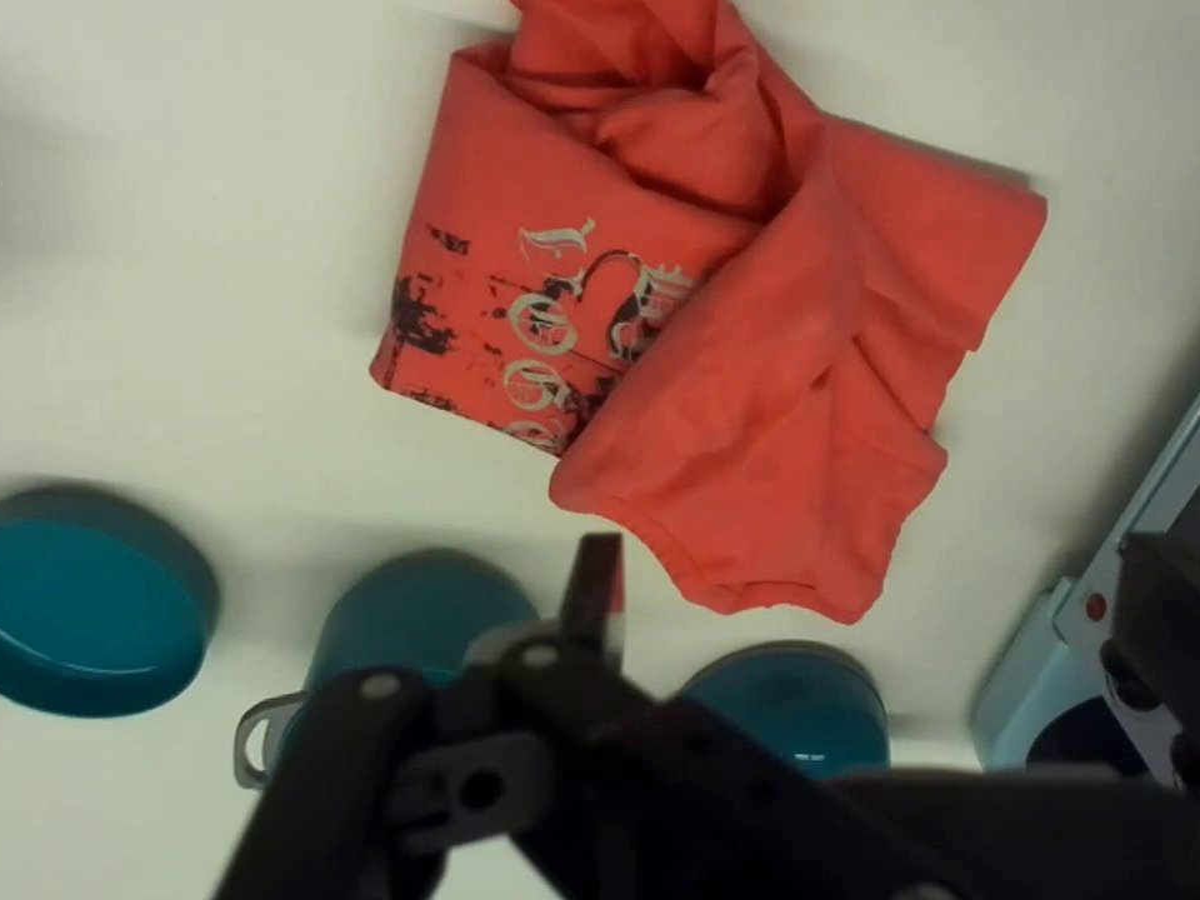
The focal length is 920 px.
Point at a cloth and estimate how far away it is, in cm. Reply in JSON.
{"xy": [668, 220], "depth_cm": 30.9}
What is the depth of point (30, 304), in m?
0.352
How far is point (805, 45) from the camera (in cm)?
33.5
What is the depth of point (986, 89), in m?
0.351
